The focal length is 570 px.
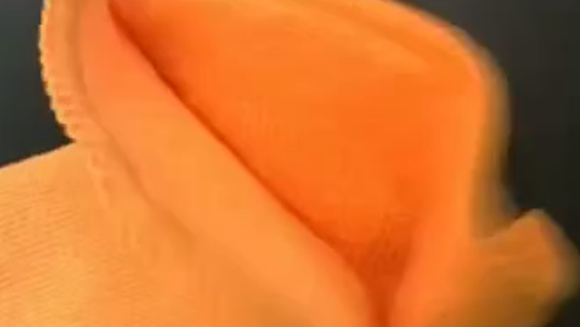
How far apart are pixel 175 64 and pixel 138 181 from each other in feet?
0.09

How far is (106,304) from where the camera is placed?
126 mm

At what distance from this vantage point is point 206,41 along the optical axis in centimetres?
12.0

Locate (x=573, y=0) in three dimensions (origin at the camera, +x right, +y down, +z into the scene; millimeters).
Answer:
(97, -55, 192)

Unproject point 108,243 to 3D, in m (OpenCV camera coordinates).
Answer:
(-0.040, 0.018, 0.131)

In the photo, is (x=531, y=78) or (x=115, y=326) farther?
(x=531, y=78)

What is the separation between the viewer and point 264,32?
0.384 ft

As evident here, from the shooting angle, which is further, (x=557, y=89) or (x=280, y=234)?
(x=557, y=89)

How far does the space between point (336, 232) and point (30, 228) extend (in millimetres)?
75

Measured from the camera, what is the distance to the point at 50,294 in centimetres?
13.0

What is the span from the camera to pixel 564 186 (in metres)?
0.15

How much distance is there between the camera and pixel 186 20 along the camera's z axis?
4.74 inches

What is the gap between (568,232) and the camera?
143 mm

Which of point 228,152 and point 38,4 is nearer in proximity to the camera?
point 228,152

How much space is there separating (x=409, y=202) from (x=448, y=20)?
0.11 m

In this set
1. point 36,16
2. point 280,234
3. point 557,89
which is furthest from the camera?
point 36,16

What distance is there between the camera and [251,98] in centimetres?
11.8

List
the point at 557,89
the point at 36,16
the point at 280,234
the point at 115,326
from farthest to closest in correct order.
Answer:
1. the point at 36,16
2. the point at 557,89
3. the point at 115,326
4. the point at 280,234

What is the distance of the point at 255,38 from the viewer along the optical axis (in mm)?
118

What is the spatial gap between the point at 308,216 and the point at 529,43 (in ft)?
0.38

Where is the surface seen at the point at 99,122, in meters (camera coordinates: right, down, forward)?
(-0.035, -0.007, 0.112)

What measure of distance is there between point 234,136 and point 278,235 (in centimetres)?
2.6

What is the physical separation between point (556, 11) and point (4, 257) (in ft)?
0.59
